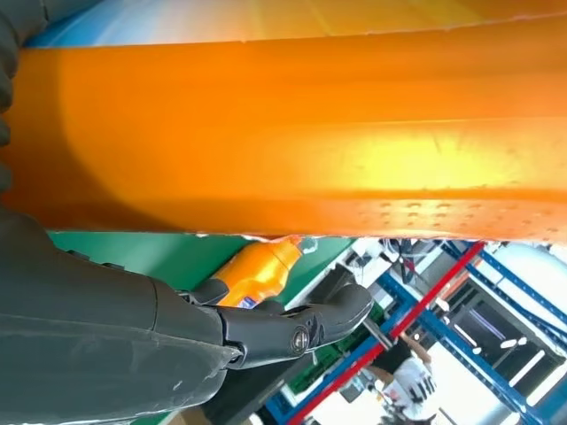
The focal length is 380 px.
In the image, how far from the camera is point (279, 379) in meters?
0.817

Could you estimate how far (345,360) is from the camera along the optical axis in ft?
8.680

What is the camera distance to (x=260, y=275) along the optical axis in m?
0.478

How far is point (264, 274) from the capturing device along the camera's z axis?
1.578 ft
